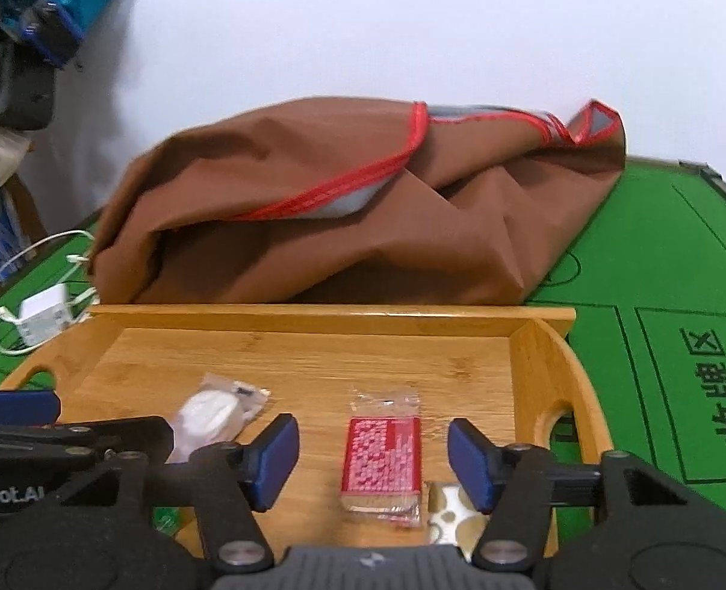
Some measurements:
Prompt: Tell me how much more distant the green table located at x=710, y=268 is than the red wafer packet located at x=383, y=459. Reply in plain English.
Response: The distance from the camera to the green table located at x=710, y=268 exceeds that to the red wafer packet located at x=383, y=459 by 12.7cm.

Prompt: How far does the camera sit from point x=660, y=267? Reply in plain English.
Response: In camera coordinates, point x=660, y=267 has a depth of 33.7cm.

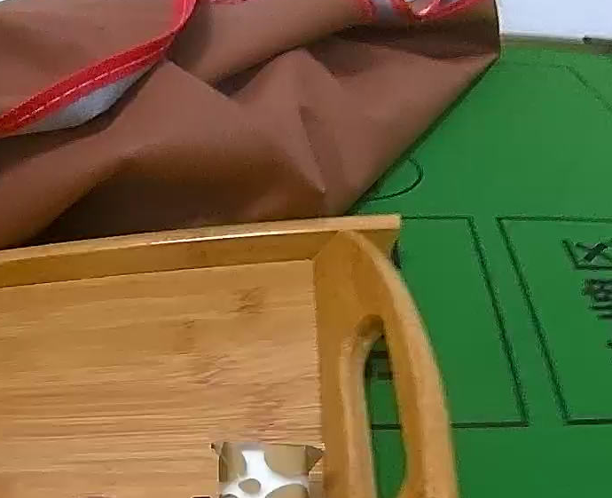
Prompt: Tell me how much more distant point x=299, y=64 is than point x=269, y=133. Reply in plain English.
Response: The distance from the camera to point x=299, y=64 exceeds that to point x=269, y=133 by 8.5cm.

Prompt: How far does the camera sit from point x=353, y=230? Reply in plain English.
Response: In camera coordinates, point x=353, y=230 has a depth of 30.3cm.

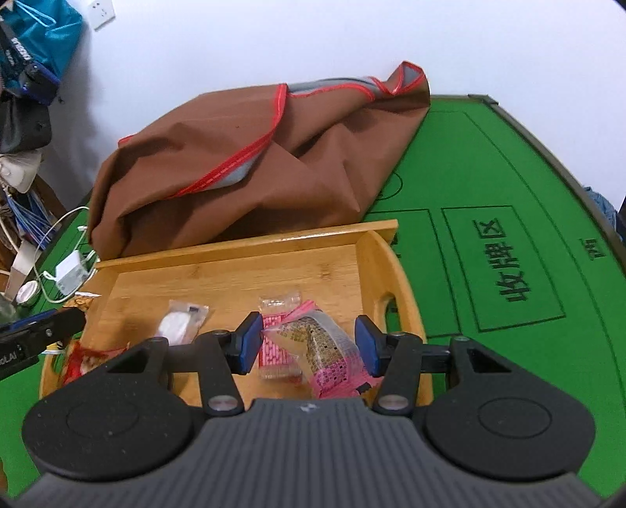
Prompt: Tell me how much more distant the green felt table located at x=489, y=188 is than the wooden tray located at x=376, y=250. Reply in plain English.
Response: The distance from the camera to the green felt table located at x=489, y=188 exceeds that to the wooden tray located at x=376, y=250 by 7.7cm.

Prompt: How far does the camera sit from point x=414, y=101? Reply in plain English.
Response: In camera coordinates, point x=414, y=101 has a depth of 48.5cm.

